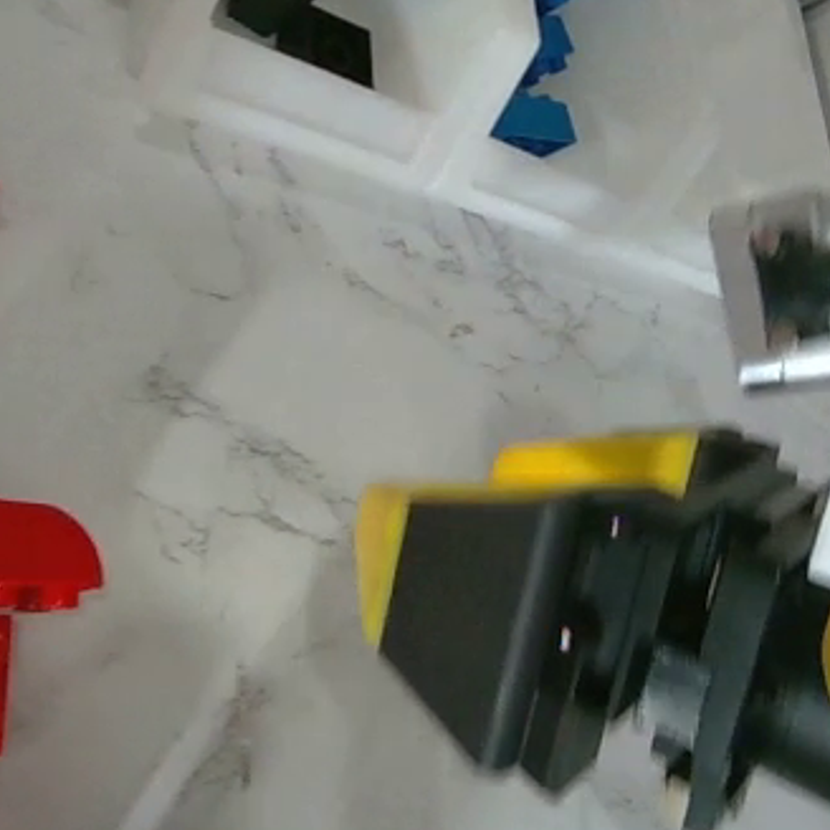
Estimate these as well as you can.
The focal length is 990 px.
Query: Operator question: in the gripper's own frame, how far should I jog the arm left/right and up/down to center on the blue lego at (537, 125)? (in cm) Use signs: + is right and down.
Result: [9, 7]
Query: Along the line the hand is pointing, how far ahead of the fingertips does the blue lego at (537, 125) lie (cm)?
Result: 34
